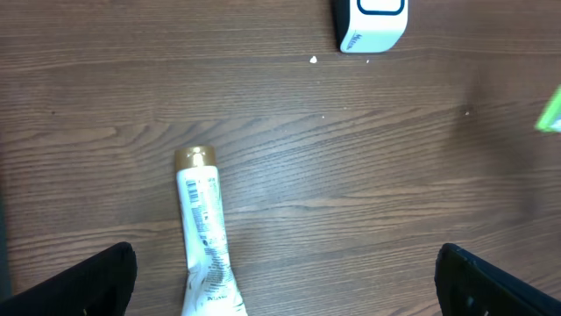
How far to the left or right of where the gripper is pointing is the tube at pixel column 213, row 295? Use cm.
7.3 to the left
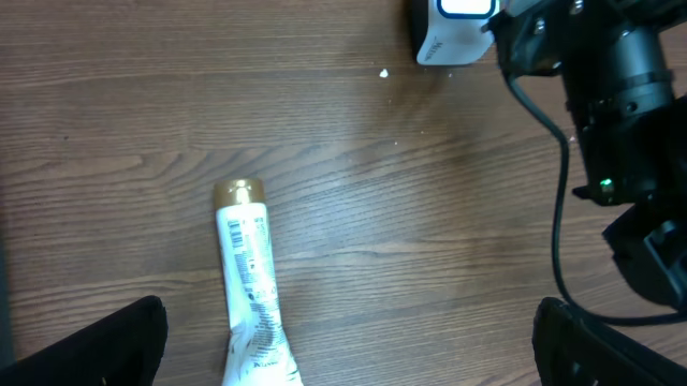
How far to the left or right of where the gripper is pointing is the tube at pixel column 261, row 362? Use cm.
7.3 to the left
